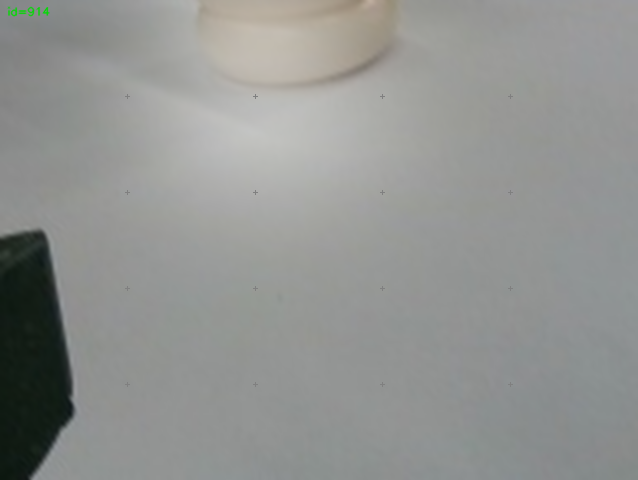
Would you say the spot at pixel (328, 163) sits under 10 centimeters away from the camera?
nope
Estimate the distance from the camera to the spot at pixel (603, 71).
Estimated at 32.4 centimeters.
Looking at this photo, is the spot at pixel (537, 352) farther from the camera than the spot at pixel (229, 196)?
nope
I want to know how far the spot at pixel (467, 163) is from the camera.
27.3 centimeters, roughly.
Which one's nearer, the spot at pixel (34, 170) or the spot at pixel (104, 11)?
It's the spot at pixel (34, 170).
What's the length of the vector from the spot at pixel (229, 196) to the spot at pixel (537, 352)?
13.5 centimeters
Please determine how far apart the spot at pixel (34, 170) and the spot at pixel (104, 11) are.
They're about 21.9 centimeters apart.
